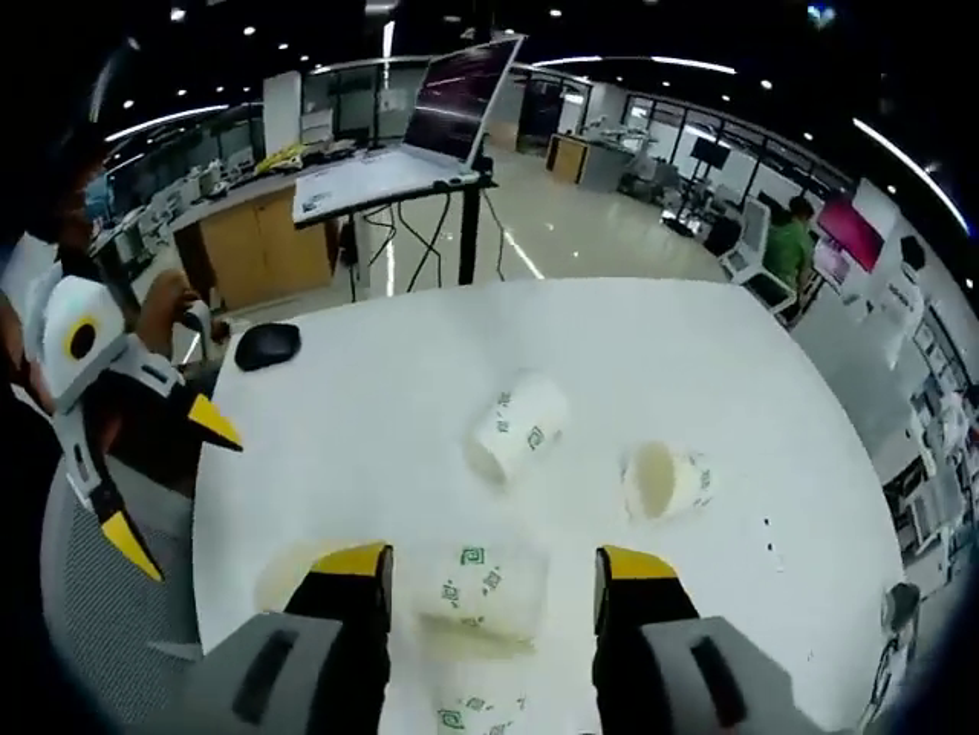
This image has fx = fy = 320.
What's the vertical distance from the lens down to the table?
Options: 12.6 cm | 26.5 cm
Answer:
26.5 cm
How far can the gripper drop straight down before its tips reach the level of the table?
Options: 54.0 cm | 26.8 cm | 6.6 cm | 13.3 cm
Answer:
13.3 cm
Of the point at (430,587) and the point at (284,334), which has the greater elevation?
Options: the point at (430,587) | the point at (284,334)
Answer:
the point at (430,587)
